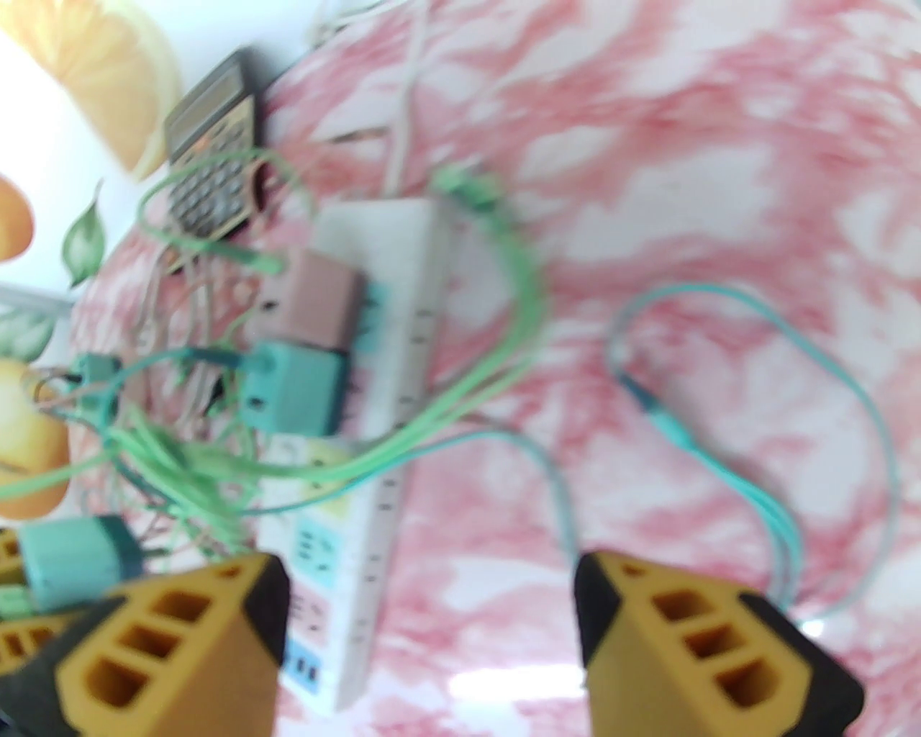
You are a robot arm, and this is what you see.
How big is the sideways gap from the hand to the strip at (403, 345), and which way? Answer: Left: 1.5 cm.
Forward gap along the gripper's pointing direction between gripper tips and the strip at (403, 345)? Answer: Approx. 14.0 cm.
